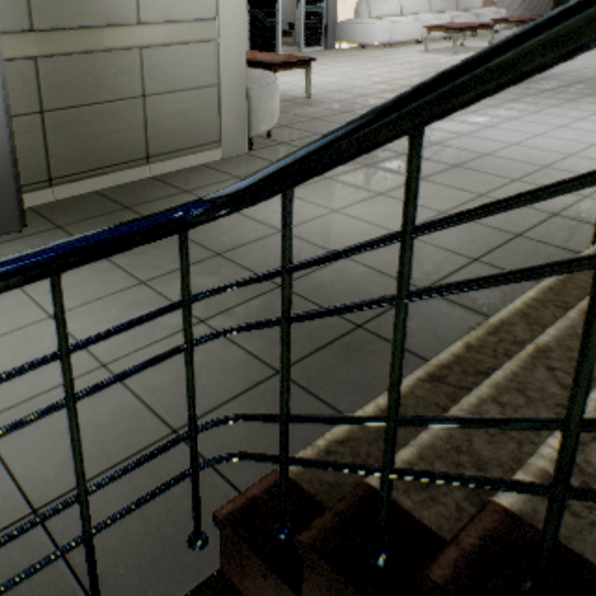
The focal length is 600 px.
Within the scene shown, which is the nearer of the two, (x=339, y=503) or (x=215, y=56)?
(x=339, y=503)

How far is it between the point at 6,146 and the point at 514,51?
3195 millimetres

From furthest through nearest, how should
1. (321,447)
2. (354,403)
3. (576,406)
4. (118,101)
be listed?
(118,101), (354,403), (321,447), (576,406)

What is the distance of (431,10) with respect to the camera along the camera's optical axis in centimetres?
1415

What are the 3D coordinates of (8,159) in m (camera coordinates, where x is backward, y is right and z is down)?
(-3.24, -1.70, -0.81)

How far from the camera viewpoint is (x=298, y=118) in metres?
6.47

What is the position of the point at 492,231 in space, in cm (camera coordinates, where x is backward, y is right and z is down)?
(-376, 116, -43)

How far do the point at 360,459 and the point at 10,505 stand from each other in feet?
3.43

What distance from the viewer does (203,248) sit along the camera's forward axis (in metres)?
3.43

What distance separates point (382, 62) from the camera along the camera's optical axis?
10.7 metres

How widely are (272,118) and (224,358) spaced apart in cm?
341

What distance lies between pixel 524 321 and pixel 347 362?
71 centimetres

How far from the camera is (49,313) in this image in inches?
108

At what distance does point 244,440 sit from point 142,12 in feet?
10.8

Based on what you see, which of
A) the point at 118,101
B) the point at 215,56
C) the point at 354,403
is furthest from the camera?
the point at 215,56

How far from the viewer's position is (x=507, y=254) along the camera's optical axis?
3.49 meters

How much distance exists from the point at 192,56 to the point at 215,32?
268 mm

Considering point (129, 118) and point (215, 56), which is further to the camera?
point (215, 56)

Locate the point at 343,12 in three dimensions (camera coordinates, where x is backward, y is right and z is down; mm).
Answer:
(-12407, 1002, -6318)

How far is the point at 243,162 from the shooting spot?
16.2 ft

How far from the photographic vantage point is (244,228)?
371 centimetres

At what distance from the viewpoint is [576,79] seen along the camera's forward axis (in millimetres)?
8953

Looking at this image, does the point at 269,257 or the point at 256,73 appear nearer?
the point at 269,257
